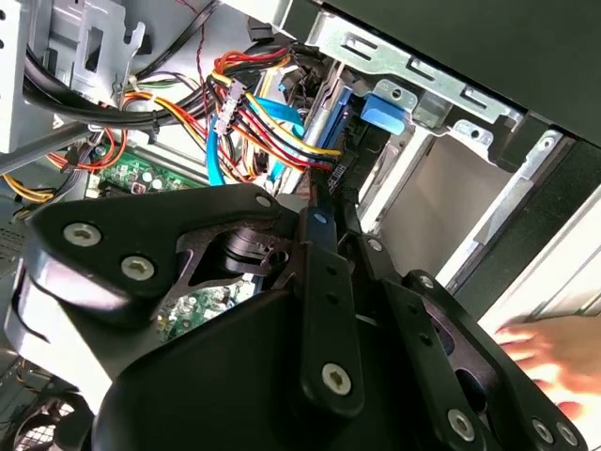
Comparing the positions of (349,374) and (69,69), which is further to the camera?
(69,69)

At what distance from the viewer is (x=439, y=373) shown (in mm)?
75

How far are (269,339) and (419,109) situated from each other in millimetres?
116

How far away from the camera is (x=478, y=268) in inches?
6.23

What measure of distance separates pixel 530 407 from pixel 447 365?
0.023 metres

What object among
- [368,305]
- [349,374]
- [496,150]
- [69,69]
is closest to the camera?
[349,374]

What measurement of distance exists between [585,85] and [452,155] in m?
0.123

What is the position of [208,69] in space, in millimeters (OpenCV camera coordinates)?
(-70, -119, 285)

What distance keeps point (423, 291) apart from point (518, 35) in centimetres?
8.8

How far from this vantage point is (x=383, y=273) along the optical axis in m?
0.113

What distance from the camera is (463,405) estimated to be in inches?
2.77

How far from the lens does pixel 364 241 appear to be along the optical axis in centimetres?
12.6

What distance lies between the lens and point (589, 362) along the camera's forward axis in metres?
0.353

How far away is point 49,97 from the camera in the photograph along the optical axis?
0.654 ft

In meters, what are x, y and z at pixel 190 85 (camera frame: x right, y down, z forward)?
(-0.080, -0.101, 0.270)

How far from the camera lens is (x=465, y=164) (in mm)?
223

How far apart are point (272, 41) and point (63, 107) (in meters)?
0.123

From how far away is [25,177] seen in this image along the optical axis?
33.1 centimetres

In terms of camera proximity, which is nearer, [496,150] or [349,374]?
[349,374]

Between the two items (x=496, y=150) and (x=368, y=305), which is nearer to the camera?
(x=368, y=305)

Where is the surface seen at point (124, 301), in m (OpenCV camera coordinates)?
(-0.031, 0.014, 0.065)

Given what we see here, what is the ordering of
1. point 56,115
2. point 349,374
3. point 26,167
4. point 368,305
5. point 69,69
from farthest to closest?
point 26,167 > point 69,69 > point 56,115 > point 368,305 > point 349,374

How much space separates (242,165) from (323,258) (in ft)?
0.714
